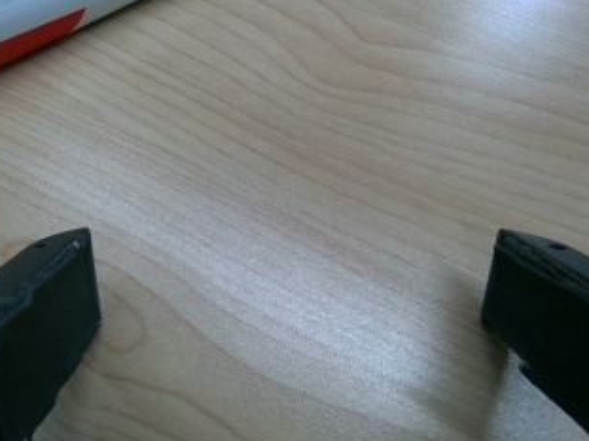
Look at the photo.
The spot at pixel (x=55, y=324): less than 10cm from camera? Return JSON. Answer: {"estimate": true}
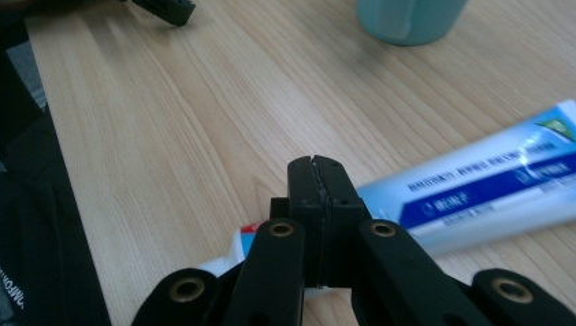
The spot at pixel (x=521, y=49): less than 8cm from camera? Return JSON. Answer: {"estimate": false}
